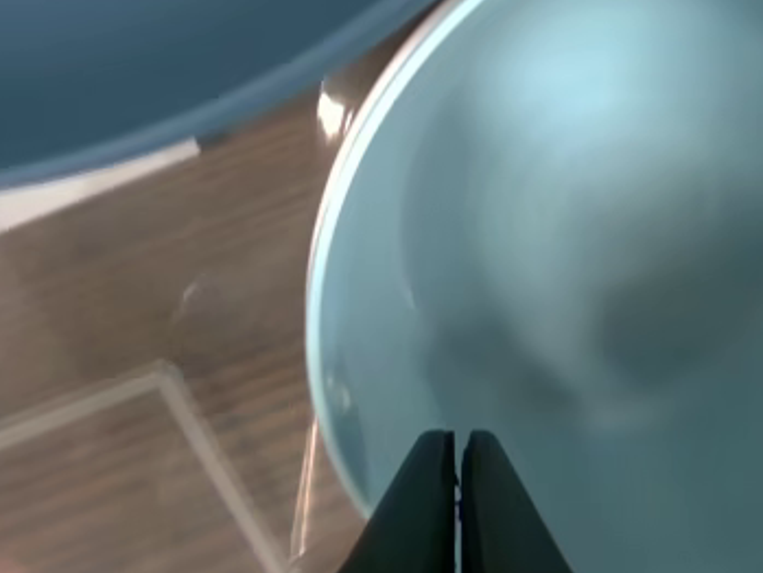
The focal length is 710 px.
Along the approach direction, how far must the gripper still advance to reach the blue bowl @ 705,204? (Unit: cm) Answer in a sentence. Answer: The blue bowl @ 705,204 lies ahead of the gripper tips, along the gripper axis, by 7.2 cm.
What horizontal-and-vertical displacement aligns the gripper with the blue bowl @ 705,204? (Unit: cm) Answer in a sentence. Answer: To aim the arm at the blue bowl @ 705,204, jog it 5.4 cm to the right and 0.4 cm up.
